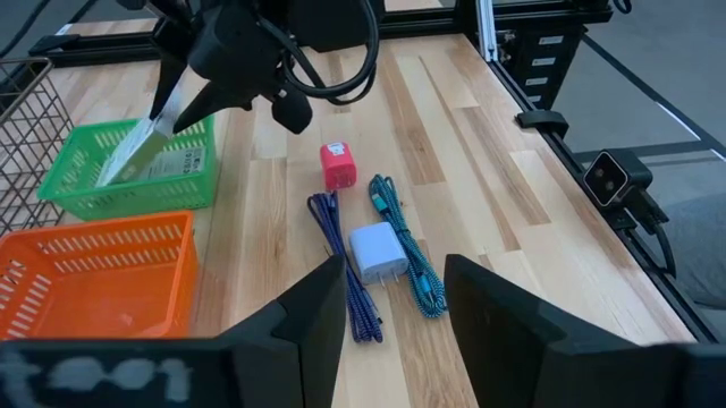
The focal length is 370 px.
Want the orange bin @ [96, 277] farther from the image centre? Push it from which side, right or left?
right

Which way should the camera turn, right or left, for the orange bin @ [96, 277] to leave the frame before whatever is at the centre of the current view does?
right

